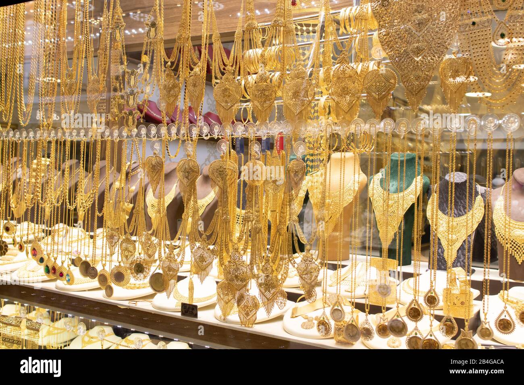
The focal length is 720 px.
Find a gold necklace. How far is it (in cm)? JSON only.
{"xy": [392, 206], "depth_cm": 182.3}
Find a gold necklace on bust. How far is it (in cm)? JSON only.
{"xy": [454, 226], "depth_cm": 176.4}
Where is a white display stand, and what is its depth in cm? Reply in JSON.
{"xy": [410, 327], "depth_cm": 170.2}
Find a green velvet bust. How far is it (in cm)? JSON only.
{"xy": [400, 187], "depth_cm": 187.7}
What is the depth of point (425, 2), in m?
1.653
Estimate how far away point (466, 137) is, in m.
1.698
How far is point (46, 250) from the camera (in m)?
2.320
